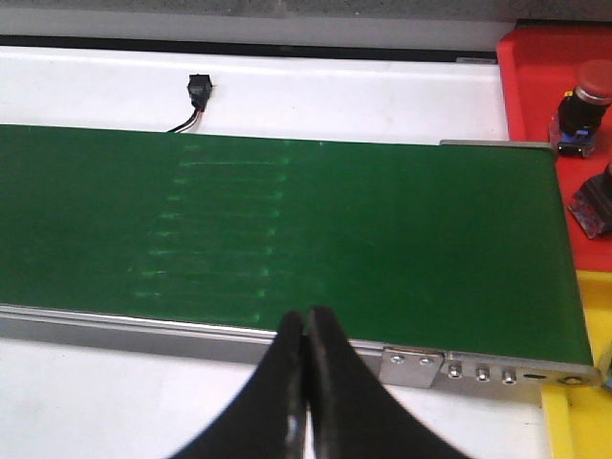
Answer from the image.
Compute the displacement from the fingertips to the yellow tray at column 579, row 413 in the end-effector frame. Answer in cm. Roughly is fine. Positive means left and up and forward. Answer: -17, -15, 14
Along the approach direction, how far must the gripper still advance to reach the red tray at column 540, row 57? Answer in cm. Roughly is fine. Answer: 39
In the left-right direction, how far is the red tray at column 540, row 57 from the fingers? Answer in cm. Roughly is fine. Count left as positive. Answer: -22
Looking at this wrist-camera photo, should the end effector go up or down to be pointed right at the red tray at column 540, row 57? Answer: up
